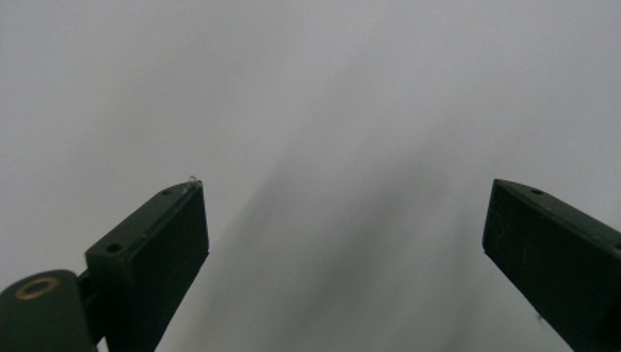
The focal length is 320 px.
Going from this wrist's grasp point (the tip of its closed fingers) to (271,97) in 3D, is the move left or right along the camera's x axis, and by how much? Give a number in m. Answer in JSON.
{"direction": "left", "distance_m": 0.026}

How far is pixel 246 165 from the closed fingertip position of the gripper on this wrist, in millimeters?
41

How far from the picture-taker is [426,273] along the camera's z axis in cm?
11.9

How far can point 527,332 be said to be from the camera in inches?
4.52

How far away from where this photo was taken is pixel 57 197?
0.14 metres

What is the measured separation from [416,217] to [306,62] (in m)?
0.08

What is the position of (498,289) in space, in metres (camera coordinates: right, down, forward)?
(0.069, 0.042, 0.117)

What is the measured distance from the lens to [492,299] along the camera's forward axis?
11.6 cm

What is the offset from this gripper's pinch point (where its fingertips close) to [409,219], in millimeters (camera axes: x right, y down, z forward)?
(28, 9, 8)

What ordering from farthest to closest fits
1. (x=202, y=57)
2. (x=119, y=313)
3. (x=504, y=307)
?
1. (x=202, y=57)
2. (x=504, y=307)
3. (x=119, y=313)

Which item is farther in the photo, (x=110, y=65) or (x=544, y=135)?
(x=110, y=65)

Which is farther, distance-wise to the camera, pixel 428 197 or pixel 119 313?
pixel 428 197

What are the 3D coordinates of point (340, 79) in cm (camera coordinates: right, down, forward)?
(1.2, -3.9, 12.9)

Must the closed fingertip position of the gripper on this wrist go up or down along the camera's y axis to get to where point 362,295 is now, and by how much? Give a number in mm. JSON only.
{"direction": "down", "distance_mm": 38}

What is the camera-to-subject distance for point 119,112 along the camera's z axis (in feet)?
0.45

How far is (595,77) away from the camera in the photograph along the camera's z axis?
12.0 cm

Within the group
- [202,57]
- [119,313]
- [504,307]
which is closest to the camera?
[119,313]

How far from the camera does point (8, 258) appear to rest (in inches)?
5.43

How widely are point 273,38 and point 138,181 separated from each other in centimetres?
8.3

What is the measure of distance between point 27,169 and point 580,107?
0.757ft

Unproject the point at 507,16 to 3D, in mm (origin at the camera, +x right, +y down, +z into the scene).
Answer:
(78, -63, 125)

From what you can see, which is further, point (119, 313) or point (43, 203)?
point (43, 203)

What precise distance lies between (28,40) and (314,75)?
0.13 m

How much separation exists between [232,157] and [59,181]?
79 mm

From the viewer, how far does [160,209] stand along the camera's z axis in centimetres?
7.7

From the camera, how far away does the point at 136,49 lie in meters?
0.14

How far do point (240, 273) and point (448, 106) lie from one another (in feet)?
0.34
